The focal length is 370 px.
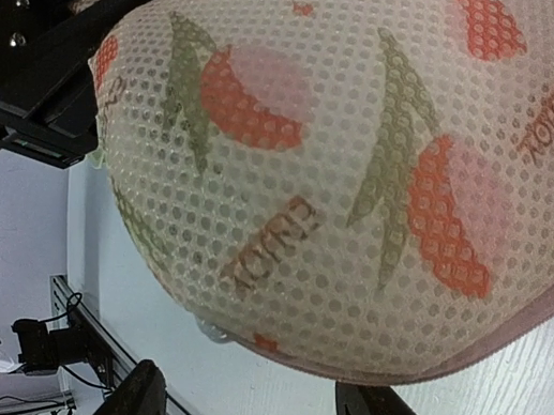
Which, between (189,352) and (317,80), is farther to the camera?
(189,352)

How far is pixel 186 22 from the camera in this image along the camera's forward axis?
0.272 ft

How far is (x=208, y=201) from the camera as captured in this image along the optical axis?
0.069 m

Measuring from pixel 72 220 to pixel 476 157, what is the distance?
0.710 m

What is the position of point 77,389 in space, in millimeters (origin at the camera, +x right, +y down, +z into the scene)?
(-415, 396, 639)

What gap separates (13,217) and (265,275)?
71.2 centimetres

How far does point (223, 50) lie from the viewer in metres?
0.076

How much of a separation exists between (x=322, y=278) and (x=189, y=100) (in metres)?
0.045

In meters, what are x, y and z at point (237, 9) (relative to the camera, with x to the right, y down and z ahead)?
(-0.009, -0.048, 0.080)

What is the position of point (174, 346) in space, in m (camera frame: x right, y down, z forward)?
(-0.112, 0.155, 0.378)

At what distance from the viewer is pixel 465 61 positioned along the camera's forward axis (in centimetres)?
6.2

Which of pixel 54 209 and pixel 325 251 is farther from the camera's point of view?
pixel 54 209

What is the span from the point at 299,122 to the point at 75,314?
0.660 metres

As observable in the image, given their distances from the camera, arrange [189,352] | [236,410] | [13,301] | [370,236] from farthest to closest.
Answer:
[13,301] → [189,352] → [236,410] → [370,236]

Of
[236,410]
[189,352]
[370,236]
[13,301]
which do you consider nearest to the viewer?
[370,236]

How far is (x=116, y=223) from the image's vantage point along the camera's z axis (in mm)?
476

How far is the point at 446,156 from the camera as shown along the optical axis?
60mm

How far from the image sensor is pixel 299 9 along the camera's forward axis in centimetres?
7.5

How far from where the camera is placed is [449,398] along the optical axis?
0.593 feet

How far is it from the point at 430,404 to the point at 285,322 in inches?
7.26

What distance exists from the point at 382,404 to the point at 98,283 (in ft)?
1.855

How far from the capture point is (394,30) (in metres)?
0.067

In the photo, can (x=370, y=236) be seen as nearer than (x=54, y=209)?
Yes
